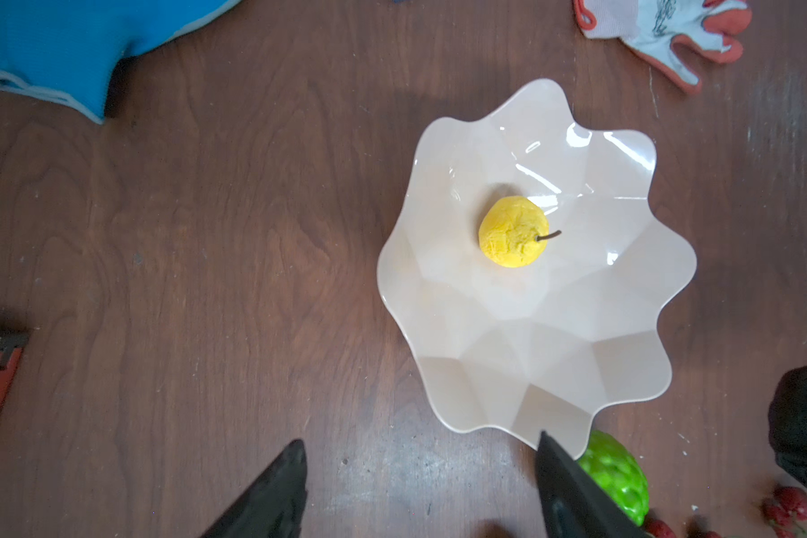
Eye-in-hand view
> With y measured upward from the image's bottom edge, is the y of the yellow fruit @ (x=515, y=221) greater than the y of the blue glove?
Options: yes | no
no
> Seen from behind a backlit sign showing this photo, does the yellow fruit @ (x=515, y=221) appear to the right or left of the blue glove?
Options: left | right
left
> To slide the yellow fruit @ (x=515, y=221) away from the blue glove, which way should I push it, right or left, from the camera's view?
Options: left | right
right
